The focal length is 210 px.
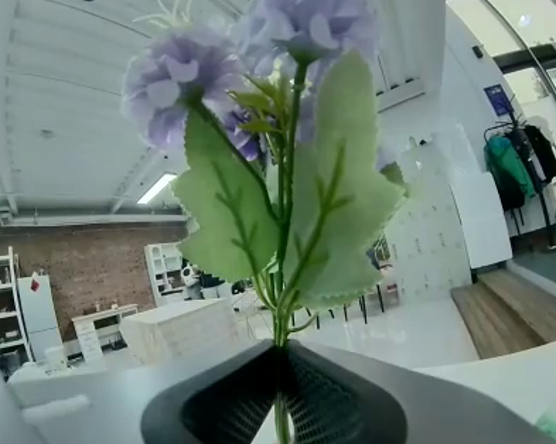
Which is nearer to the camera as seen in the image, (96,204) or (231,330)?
(231,330)

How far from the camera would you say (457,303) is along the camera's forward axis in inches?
65.03

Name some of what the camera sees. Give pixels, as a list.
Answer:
- stem [280,415]

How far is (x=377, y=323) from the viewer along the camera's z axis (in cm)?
204.9

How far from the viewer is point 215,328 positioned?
4.735 ft

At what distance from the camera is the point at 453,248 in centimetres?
203.8

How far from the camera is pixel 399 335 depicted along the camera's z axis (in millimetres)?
1643

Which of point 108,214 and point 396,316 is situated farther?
point 108,214

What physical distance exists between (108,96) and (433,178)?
3.674m

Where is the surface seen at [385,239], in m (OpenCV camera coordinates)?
(1.339, 0.207, 2.482)

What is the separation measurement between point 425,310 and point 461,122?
100.00 inches

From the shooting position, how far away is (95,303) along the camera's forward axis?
3183mm

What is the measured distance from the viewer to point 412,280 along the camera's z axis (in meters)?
2.276

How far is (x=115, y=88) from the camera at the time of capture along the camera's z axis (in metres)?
1.674

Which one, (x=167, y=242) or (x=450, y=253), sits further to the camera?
(x=167, y=242)

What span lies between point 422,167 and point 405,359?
83.45 inches

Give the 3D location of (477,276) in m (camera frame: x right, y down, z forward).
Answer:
(2.295, 0.587, 1.857)

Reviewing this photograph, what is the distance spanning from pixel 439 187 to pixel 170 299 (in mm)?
5075
